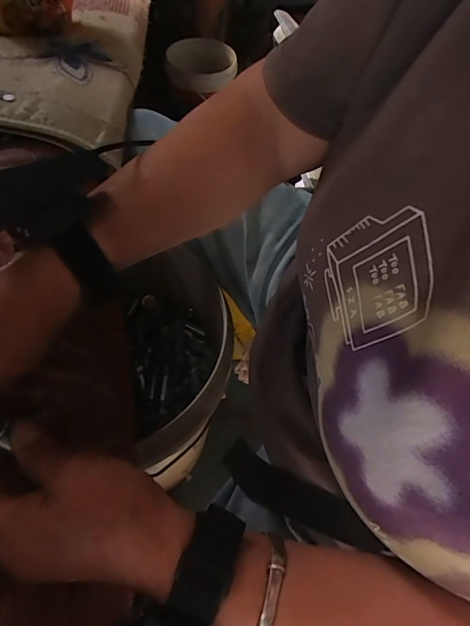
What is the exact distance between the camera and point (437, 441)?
17.9 centimetres

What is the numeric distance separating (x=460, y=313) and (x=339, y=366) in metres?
0.075

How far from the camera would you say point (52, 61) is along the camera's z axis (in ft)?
1.463

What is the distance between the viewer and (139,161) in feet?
0.856

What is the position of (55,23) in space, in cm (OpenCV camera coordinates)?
(-23.5, -38.0, 50.1)

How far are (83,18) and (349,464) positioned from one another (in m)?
0.671

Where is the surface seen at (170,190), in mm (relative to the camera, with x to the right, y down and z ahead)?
(-42, -81, 260)

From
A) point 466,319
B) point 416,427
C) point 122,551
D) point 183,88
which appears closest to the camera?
point 466,319

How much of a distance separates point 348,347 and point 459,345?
0.205ft

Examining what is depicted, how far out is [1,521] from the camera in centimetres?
20.7

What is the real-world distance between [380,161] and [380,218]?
0.099 feet

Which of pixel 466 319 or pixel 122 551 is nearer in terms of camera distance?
pixel 466 319

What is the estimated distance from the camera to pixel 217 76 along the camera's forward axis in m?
1.057

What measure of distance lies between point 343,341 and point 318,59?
6.39 inches

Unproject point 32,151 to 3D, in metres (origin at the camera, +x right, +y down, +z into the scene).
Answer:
(-0.198, -0.160, 0.383)

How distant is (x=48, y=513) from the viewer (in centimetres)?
21.0

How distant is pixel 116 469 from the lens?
22.9 centimetres

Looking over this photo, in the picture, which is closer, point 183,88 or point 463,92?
point 463,92

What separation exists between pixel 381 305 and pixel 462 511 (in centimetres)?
9.0

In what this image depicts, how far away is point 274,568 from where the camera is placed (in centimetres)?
21.5

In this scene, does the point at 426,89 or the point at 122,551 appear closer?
the point at 426,89

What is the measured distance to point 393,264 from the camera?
0.203 metres

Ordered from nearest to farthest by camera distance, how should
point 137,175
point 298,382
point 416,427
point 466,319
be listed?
1. point 466,319
2. point 416,427
3. point 137,175
4. point 298,382
